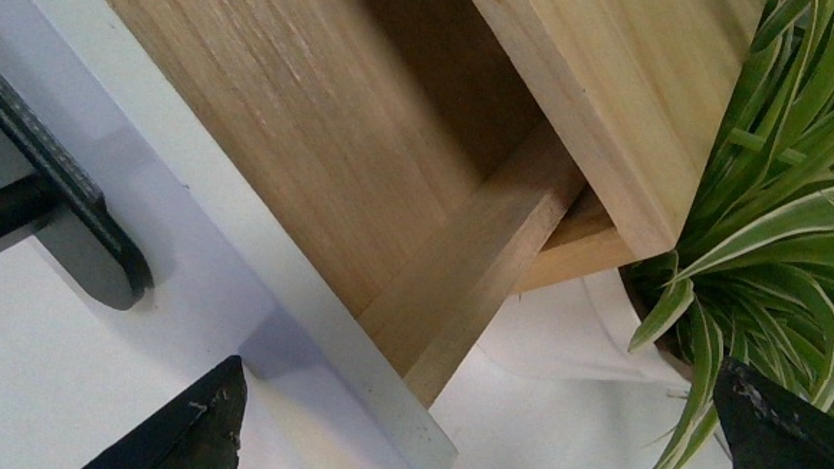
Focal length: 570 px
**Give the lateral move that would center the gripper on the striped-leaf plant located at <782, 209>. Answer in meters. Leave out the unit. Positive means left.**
-0.095

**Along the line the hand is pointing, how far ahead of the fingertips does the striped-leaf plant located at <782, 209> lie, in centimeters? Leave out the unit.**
7.1

